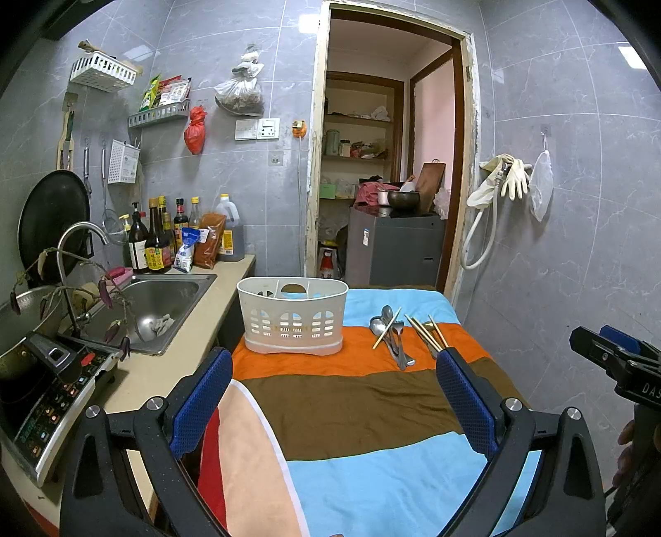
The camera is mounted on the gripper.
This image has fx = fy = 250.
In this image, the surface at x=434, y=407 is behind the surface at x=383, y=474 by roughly 10.2cm.
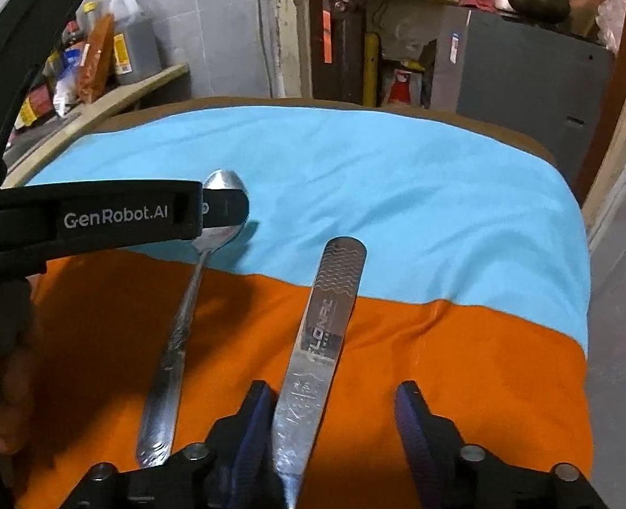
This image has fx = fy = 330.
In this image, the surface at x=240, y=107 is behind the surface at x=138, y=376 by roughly 13.3cm.
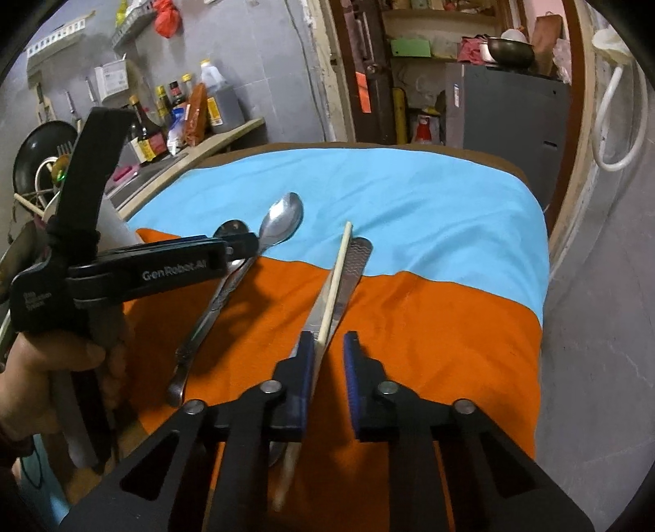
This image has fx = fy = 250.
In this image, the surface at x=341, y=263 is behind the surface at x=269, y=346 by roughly 3.0cm.
